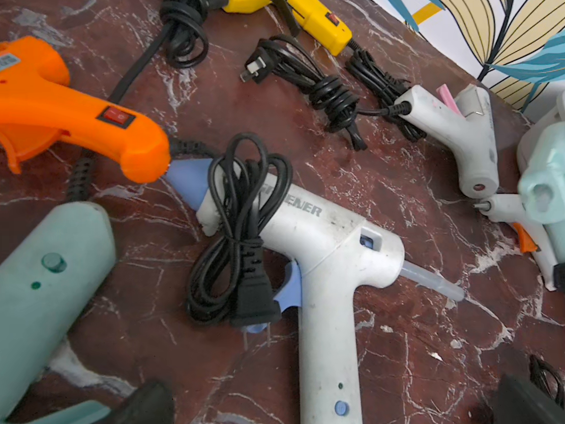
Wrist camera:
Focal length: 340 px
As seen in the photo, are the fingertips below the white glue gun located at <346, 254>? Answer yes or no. Yes.
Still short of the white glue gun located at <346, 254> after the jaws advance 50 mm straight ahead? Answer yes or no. Yes
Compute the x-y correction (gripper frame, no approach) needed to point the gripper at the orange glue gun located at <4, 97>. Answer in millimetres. It's 155 mm left and 54 mm up.
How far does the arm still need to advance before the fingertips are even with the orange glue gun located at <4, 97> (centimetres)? Roughly 10.1 cm.
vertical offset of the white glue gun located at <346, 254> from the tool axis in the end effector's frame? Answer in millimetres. Shift 44 mm down.
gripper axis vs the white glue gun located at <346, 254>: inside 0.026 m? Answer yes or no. No
